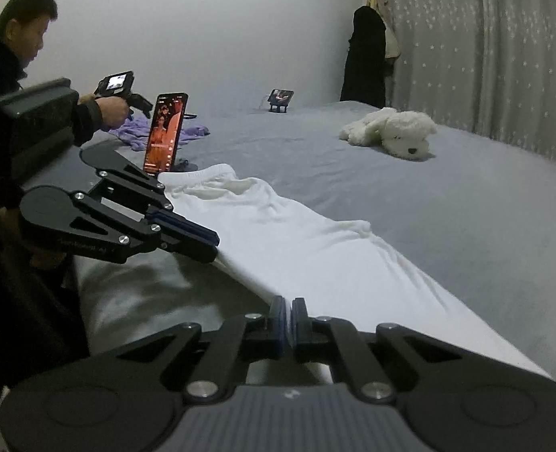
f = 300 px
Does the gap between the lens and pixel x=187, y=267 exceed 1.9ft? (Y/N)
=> N
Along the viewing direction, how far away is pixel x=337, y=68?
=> 8.1ft
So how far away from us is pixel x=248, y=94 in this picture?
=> 6.7ft
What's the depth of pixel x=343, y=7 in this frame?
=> 7.3ft
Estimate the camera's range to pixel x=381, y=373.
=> 0.2ft
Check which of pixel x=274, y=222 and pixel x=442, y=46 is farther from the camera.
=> Pixel x=442, y=46
